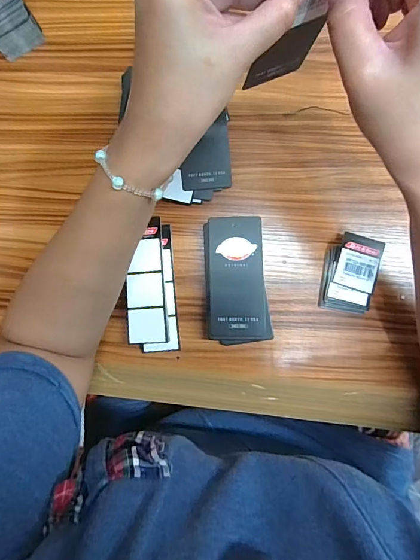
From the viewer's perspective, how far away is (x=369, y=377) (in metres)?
0.366

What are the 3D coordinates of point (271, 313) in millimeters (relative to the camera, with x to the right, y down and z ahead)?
(58, 29, 365)

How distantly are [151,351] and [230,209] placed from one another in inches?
6.32

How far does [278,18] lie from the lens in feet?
0.536

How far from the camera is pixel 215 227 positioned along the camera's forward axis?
0.343 m

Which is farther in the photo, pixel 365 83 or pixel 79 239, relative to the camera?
pixel 79 239

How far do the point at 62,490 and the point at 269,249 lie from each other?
0.250 meters

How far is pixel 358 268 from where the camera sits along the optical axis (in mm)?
350

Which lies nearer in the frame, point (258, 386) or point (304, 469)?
point (304, 469)

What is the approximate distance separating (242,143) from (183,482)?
29.0 centimetres

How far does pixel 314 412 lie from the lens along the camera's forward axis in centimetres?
37.3

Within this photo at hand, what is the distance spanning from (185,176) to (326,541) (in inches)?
11.28

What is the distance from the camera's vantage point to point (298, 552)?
0.229 m

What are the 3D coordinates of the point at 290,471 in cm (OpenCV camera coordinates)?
(5.2, 12.5, 27.3)

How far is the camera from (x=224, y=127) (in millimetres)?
344

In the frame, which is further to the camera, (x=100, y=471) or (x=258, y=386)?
(x=258, y=386)

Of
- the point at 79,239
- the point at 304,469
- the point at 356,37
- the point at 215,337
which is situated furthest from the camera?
the point at 215,337

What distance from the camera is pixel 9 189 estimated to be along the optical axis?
379mm

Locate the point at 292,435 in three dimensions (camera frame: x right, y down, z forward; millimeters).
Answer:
(81, 152, 407)

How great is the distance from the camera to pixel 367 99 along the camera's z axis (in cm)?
16.9

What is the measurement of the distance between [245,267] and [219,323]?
56mm

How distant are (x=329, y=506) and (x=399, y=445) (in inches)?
10.62

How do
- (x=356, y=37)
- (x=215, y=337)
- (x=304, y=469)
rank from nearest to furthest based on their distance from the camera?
(x=356, y=37) → (x=304, y=469) → (x=215, y=337)
